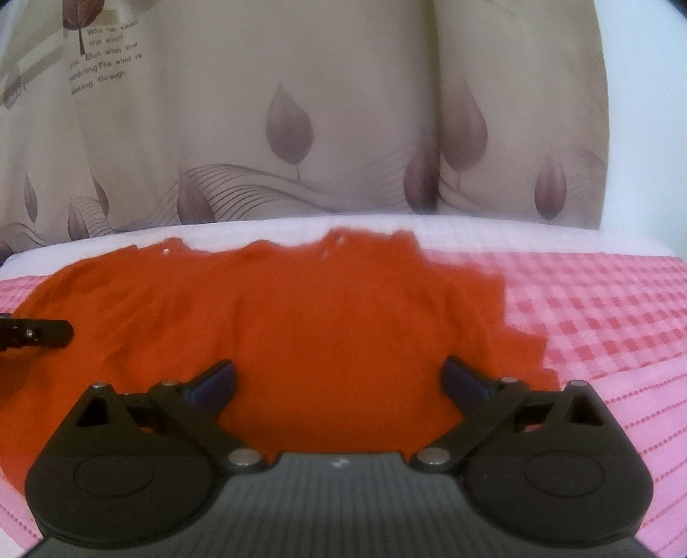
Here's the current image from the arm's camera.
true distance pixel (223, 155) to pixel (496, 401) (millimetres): 353
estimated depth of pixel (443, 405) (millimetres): 129
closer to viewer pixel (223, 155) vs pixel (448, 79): pixel (448, 79)
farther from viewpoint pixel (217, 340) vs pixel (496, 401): pixel (217, 340)
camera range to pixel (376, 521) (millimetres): 41
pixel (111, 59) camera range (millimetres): 226
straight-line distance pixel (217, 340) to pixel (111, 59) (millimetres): 355
